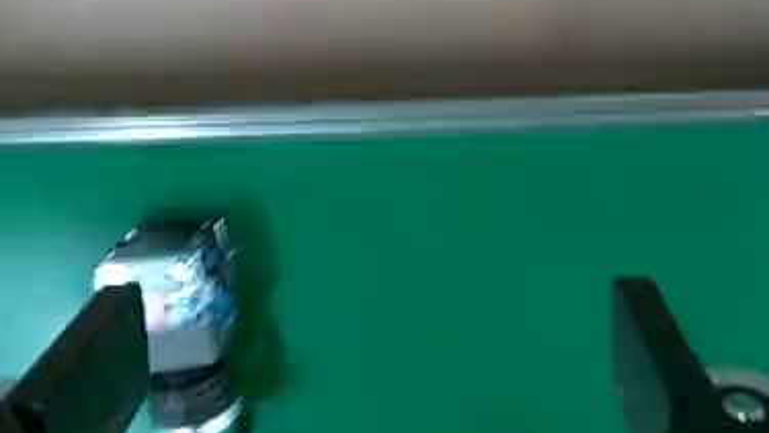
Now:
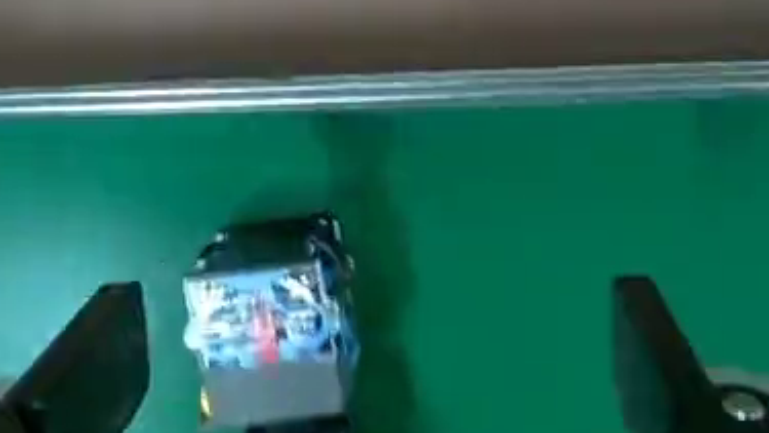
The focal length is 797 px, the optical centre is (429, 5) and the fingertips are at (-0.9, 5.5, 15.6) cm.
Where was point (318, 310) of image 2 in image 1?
[196, 289]
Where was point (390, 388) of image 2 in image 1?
[265, 347]
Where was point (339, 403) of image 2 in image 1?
[214, 357]
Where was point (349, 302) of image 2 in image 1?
[228, 283]
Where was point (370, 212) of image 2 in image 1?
[247, 214]
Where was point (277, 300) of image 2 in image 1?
[165, 282]
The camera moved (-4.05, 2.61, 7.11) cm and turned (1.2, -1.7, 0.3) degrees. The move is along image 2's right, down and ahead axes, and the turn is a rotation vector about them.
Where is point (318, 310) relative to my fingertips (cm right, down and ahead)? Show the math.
In image 1: (196, 289)
Lens distortion: small
Corrected for the turn = (196, 289) rotated by (-1.2, 1.7, -0.3) degrees = (221, 307)
Disparity in x = 221 - 318 = -97 px
Pixels from centre = 221 - 429 = -208 px
Depth = (focal length * move right - pixels from centre * move ahead) / disparity = (797 * (-4.05) - (-208) * 7.11) / (-97) = (-3227.85 - (-1478.88)) / (-97) = -1748.97 / (-97) = 18.0 cm
Right of the camera = (x - centre x) * depth / focal length = (318 - 429) * 18.0 / 797 = -2.5 cm
Down from the camera = (y - centre y) * depth / focal length = (310 - 5) * 18.0 / 797 = 6.9 cm
Offset = (right, down, depth) - fingertips = (-2.5, 6.9, 18.0) - (-0.9, 5.5, 15.6) = (-1.6, 1.4, 2.4) cm
Would closing now pinch that exact spot? no
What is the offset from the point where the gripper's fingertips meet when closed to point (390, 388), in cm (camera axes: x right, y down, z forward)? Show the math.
In image 1: (265, 347)
Lens distortion: small
Corrected for the turn = (265, 347) rotated by (-1.2, 1.7, -0.3) degrees = (290, 366)
Disparity in x = 290 - 390 = -100 px
Pixels from centre = 290 - 429 = -139 px
Depth = (focal length * move right - pixels from centre * move ahead) / disparity = (797 * (-4.05) - (-139) * 7.11) / (-100) = (-3227.85 - (-988.29)) / (-100) = -2239.56 / (-100) = 22.4 cm
Right of the camera = (x - centre x) * depth / focal length = (390 - 429) * 22.4 / 797 = -1.1 cm
Down from the camera = (y - centre y) * depth / focal length = (388 - 5) * 22.4 / 797 = 10.8 cm
Offset = (right, down, depth) - fingertips = (-1.1, 10.8, 22.4) - (-0.9, 5.5, 15.6) = (-0.2, 5.3, 6.8) cm
Would closing now pinch that exact spot? no
